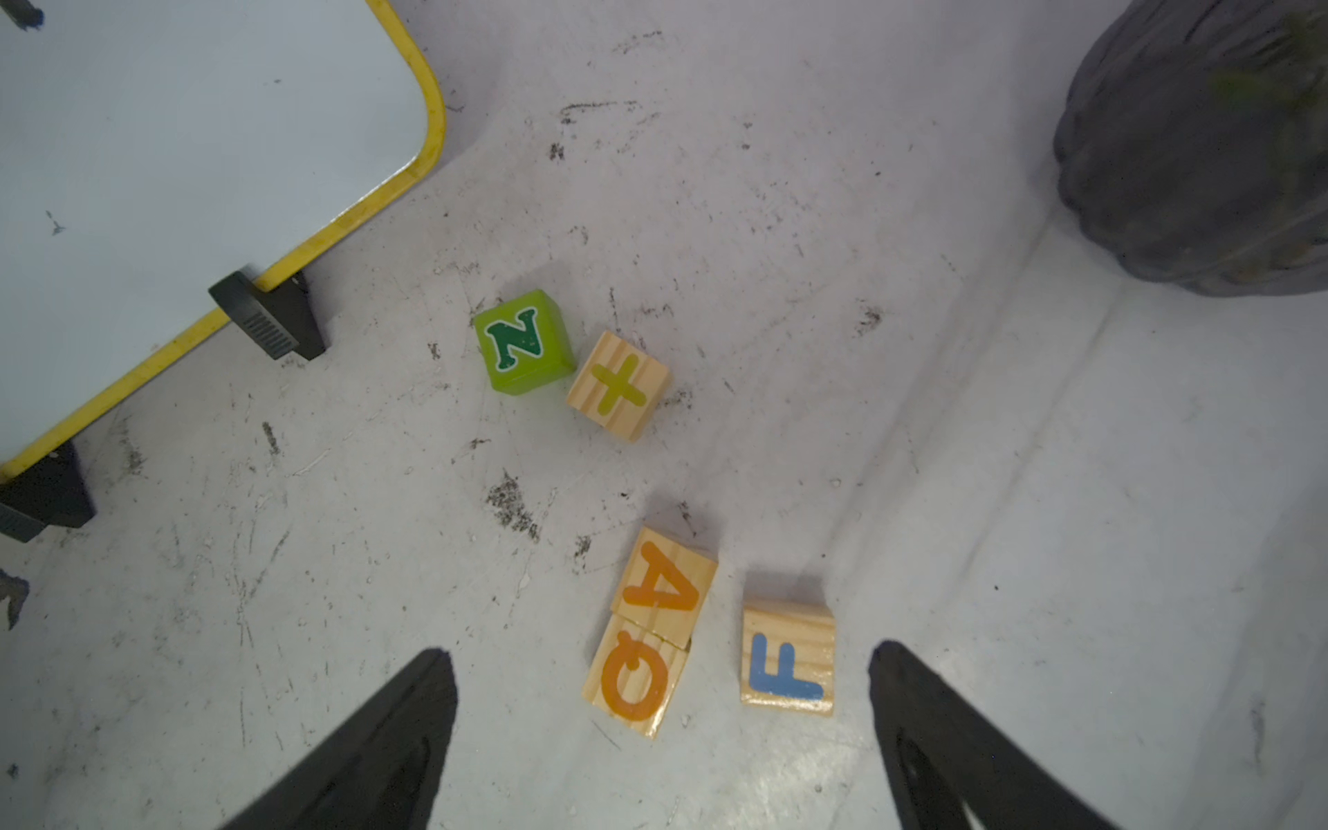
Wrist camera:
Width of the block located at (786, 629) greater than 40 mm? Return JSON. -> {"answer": false}
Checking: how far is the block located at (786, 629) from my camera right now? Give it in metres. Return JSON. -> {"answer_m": 0.156}
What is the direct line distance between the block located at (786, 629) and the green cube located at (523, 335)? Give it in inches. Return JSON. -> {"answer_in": 5.3}
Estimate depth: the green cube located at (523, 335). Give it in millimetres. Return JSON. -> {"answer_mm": 175}
